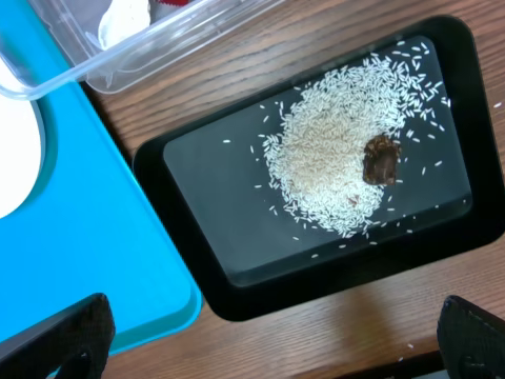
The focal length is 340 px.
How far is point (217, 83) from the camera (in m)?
0.290
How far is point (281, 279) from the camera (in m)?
0.348
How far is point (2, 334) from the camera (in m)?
0.392
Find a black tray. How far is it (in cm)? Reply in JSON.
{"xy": [259, 274], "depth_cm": 35.1}
